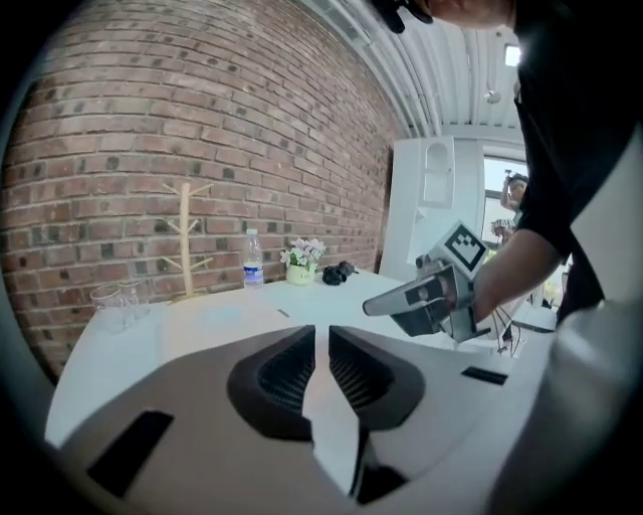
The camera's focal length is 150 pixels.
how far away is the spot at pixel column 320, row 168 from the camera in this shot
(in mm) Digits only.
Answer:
708
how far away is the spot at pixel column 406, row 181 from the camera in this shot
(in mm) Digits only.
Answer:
1179
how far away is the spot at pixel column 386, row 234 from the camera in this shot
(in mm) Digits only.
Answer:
1364
